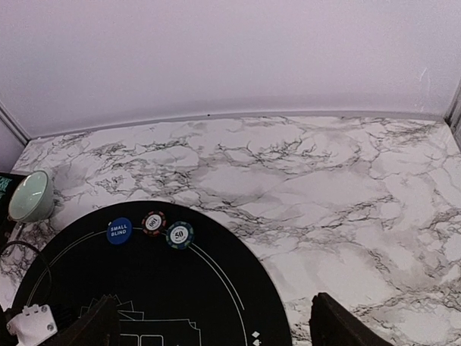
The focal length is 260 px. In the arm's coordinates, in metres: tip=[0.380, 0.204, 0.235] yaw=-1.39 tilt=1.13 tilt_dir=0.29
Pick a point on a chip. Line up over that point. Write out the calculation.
Chip: at (181, 231)
Spot straight below the gripper: (260, 338)
Error right in the picture ≈ -0.095 m
Error up in the picture ≈ 0.148 m
Picture right, in the arm's axes = (cos(yaw), sin(yaw)) = (cos(-1.39), sin(-1.39)) = (0.180, -0.984)
Picture up, in the arm's axes = (-sin(yaw), cos(yaw)) = (0.984, 0.180)
Move = error right × picture right + error up × picture up = -0.095 × (0.180, -0.984) + 0.148 × (0.984, 0.180) = (0.129, 0.120) m
Target = tip + move = (0.380, 0.204) + (0.129, 0.120) = (0.509, 0.324) m
Distance to move = √(0.129² + 0.120²) = 0.176 m
Already lined up (within 0.02 m)? 0.176 ≥ 0.02, so no
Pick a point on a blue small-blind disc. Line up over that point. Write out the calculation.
Blue small-blind disc: at (120, 229)
Spot straight below the gripper: (260, 338)
Error right in the picture ≈ -0.206 m
Error up in the picture ≈ 0.170 m
Picture right, in the arm's axes = (cos(yaw), sin(yaw)) = (cos(-1.39), sin(-1.39)) = (0.180, -0.984)
Picture up, in the arm's axes = (-sin(yaw), cos(yaw)) = (0.984, 0.180)
Move = error right × picture right + error up × picture up = -0.206 × (0.180, -0.984) + 0.170 × (0.984, 0.180) = (0.130, 0.233) m
Target = tip + move = (0.380, 0.204) + (0.130, 0.233) = (0.510, 0.437) m
Distance to move = √(0.130² + 0.233²) = 0.267 m
Already lined up (within 0.02 m)? 0.267 ≥ 0.02, so no
